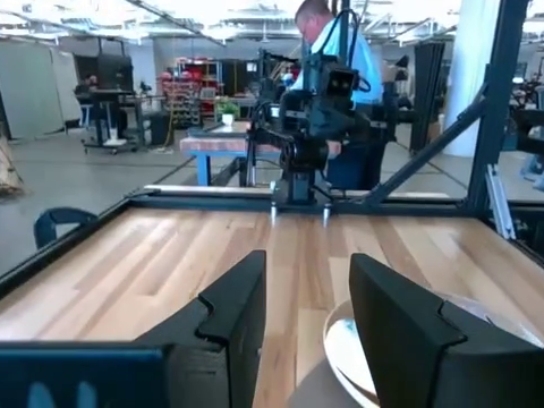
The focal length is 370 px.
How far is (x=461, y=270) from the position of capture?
52.2 cm

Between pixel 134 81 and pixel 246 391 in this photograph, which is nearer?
pixel 246 391

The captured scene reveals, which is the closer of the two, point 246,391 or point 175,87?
point 246,391

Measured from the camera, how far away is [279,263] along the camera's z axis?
55.3cm

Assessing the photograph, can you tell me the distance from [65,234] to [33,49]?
5.24 meters

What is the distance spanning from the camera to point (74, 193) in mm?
3414

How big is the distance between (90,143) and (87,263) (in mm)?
5001

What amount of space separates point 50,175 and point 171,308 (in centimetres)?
433.4

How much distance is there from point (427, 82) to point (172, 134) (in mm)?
3202

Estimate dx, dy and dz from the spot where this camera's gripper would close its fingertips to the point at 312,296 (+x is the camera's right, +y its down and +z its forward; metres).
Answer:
(0.038, 0.097, 0.355)

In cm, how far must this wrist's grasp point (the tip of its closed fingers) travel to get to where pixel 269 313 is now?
33.9

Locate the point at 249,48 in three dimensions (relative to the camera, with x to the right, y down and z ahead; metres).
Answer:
(-0.287, -2.045, 4.831)

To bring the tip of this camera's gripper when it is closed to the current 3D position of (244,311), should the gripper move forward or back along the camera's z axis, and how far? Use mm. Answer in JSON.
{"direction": "back", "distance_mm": 40}

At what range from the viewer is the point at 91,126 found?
4.99 metres

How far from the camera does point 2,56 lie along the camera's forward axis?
174.30 inches

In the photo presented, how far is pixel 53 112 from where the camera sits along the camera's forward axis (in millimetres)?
4934

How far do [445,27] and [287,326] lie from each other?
483.8cm

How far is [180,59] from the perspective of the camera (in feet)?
15.51

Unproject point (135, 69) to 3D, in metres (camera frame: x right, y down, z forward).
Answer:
(-1.807, -1.780, 4.909)

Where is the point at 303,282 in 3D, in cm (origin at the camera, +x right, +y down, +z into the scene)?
(4.2, 10.7, 49.6)

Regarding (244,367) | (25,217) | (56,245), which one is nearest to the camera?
(244,367)

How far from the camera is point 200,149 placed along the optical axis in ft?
5.77

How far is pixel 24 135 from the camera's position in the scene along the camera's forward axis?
464.0cm

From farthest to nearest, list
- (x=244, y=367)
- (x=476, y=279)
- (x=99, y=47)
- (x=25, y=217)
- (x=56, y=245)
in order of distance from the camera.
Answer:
(x=99, y=47), (x=25, y=217), (x=56, y=245), (x=476, y=279), (x=244, y=367)

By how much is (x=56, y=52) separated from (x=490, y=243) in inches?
222.21

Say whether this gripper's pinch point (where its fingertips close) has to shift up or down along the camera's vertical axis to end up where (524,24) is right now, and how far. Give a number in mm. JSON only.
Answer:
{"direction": "up", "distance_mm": 326}

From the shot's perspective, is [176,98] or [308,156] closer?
[308,156]
